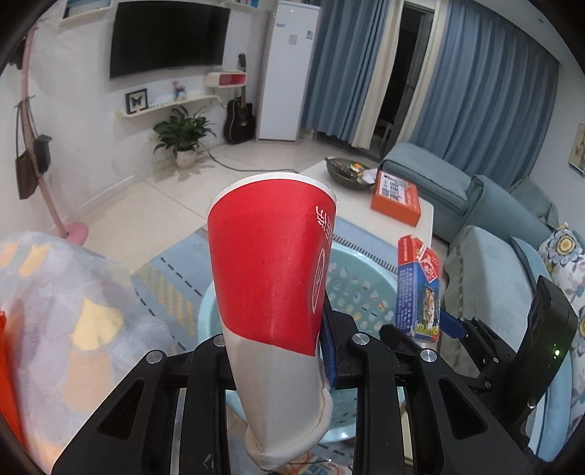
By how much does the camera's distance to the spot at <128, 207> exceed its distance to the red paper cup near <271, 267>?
48.6 in
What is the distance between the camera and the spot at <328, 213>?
3.6 in
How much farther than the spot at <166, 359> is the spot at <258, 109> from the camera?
85.0 in
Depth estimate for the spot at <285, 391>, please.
2.4 in
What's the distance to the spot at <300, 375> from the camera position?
2.5 in
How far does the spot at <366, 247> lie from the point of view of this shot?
29.4 in
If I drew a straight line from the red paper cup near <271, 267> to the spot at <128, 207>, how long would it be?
68.1 in
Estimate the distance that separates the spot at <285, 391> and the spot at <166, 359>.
1.8 in
